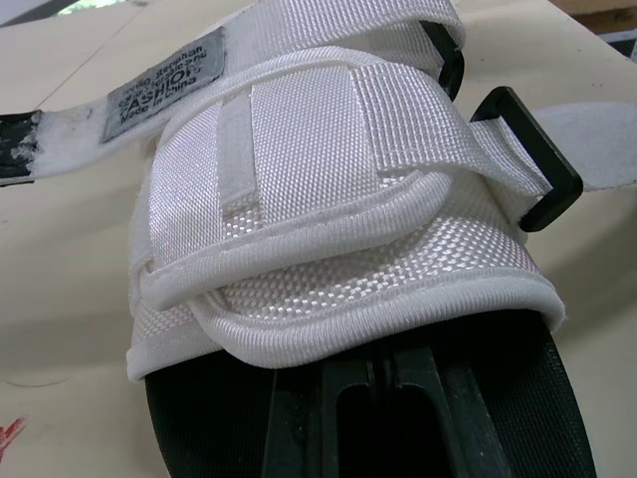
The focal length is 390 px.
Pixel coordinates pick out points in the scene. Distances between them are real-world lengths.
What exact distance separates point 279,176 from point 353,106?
0.065 feet

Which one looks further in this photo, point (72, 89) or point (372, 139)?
point (72, 89)

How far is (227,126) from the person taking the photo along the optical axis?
0.079 meters

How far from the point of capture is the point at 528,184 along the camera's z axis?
0.082 m

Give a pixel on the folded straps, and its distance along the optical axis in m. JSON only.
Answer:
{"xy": [328, 199], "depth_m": 0.064}

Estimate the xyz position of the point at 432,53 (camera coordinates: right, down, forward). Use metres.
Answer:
(0.026, -0.042, 0.089)

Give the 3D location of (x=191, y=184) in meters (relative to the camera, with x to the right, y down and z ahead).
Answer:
(-0.024, -0.010, 0.074)

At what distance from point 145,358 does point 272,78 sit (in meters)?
0.065

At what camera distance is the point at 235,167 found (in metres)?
0.072

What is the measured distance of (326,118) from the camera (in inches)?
2.87

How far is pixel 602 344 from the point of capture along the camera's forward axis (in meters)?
0.094

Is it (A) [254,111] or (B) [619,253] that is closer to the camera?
(A) [254,111]

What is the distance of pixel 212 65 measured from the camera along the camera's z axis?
88 millimetres

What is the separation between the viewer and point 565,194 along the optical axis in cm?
7.9

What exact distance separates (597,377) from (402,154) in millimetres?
72

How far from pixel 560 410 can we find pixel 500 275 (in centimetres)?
3.1

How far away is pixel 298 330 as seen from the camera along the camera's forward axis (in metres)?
0.061

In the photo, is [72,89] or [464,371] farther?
[72,89]
